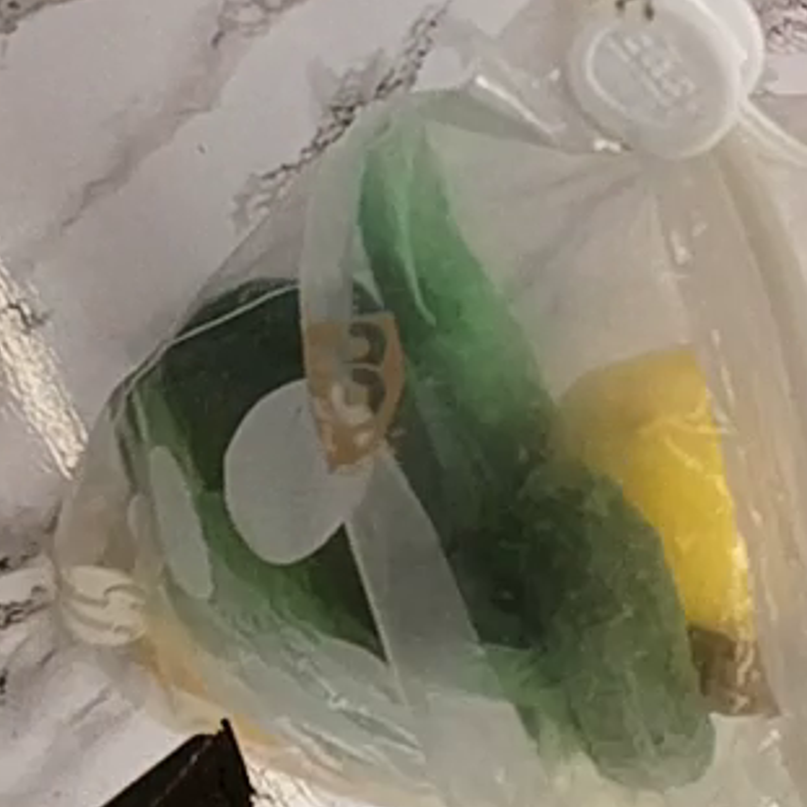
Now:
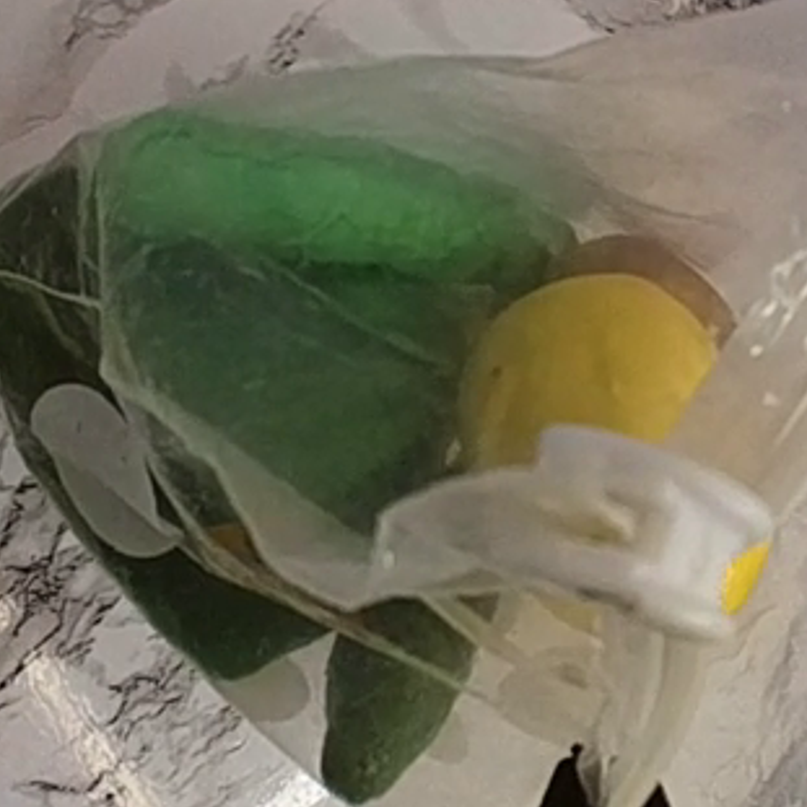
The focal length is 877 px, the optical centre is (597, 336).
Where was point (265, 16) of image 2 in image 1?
[399, 10]
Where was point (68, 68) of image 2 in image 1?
[216, 64]
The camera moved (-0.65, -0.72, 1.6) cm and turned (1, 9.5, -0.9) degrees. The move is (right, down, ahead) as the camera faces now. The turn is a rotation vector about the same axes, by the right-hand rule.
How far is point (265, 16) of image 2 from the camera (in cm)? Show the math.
Same point in image 1: (399, 10)
Lens distortion: too large to triangulate
Depth by eye: about 29.8 cm
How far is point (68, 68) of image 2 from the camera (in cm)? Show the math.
Same point in image 1: (216, 64)
Lens distortion: too large to triangulate
Depth by eye: about 24.1 cm
